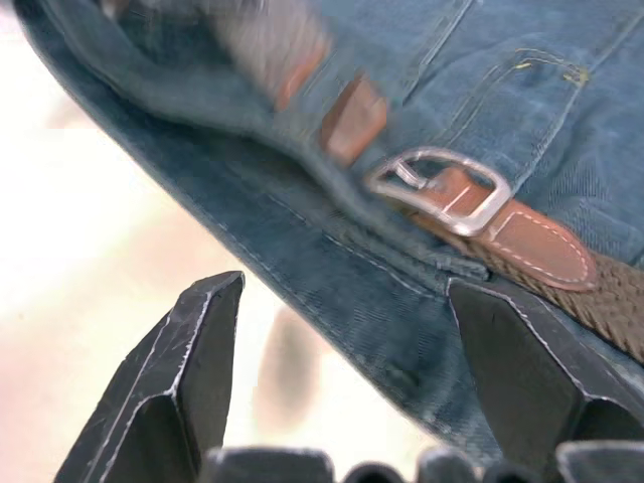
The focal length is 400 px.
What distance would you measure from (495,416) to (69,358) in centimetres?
13.3

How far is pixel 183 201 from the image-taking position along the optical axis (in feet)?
0.493

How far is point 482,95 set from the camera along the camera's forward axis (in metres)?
0.172

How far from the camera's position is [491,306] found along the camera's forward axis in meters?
0.082

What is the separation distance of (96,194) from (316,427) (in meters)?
0.127

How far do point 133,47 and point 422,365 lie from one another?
157mm

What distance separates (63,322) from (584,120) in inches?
8.72

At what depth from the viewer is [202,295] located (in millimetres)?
80

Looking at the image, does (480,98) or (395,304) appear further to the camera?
(480,98)

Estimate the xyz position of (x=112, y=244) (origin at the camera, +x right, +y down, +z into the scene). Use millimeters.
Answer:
(-83, 2, 154)

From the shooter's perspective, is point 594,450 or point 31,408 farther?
point 31,408

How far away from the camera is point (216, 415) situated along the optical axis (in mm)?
73

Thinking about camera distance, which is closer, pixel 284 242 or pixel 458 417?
pixel 458 417

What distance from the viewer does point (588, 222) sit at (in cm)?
13.6

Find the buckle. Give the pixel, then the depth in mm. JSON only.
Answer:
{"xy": [439, 189], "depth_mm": 127}

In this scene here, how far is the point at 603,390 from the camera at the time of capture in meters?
0.059

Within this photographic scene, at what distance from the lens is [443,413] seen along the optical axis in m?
0.108

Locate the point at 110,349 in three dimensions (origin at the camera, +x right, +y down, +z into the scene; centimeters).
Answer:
(-7.4, 3.8, 13.5)
